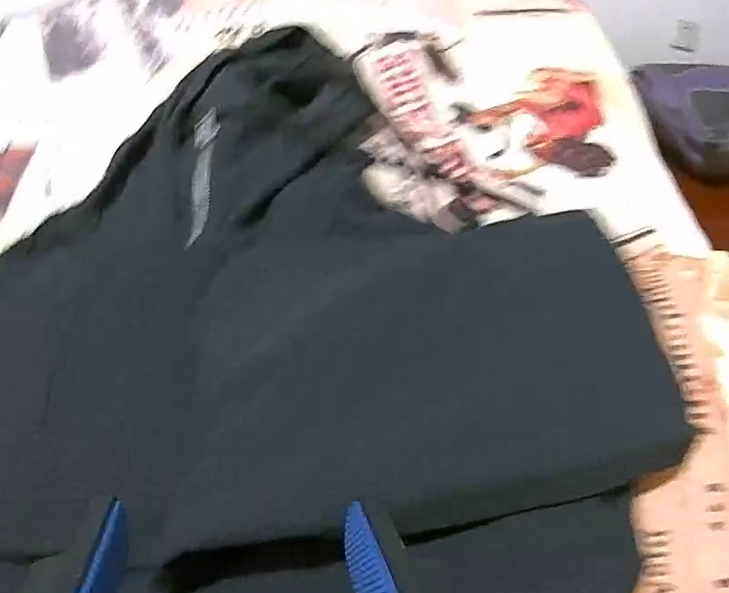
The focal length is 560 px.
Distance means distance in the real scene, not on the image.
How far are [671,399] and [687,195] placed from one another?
3.981 feet

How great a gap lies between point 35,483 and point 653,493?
0.973ft

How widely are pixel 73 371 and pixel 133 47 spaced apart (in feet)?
1.483

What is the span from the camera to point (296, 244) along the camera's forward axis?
0.328 m

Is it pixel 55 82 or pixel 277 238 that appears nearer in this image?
pixel 277 238

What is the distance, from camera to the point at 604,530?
0.637 ft

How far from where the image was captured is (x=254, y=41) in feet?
1.635

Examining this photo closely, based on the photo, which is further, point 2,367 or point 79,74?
point 79,74

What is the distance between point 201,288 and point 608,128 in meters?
0.419

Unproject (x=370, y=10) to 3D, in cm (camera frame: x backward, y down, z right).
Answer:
(-57.0, -31.7, 2.3)

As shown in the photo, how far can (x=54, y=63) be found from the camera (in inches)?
21.30

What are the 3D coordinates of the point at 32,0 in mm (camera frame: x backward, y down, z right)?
(-1199, -865, -840)

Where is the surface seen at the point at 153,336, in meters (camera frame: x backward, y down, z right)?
(-0.297, 0.021, -0.117)

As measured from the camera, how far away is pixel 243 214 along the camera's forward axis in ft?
1.109

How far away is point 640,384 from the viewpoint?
0.222 m

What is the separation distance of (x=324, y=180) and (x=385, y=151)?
0.094 metres

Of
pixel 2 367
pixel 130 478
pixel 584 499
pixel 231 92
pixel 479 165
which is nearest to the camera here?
pixel 584 499

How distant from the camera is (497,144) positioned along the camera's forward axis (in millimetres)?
471

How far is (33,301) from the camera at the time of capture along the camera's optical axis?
0.325 meters

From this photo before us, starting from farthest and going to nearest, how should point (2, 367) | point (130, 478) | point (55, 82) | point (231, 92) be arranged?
point (55, 82)
point (231, 92)
point (2, 367)
point (130, 478)

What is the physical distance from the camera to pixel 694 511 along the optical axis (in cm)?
19.3

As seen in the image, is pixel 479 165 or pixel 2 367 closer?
pixel 2 367

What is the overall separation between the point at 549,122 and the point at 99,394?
0.447 metres
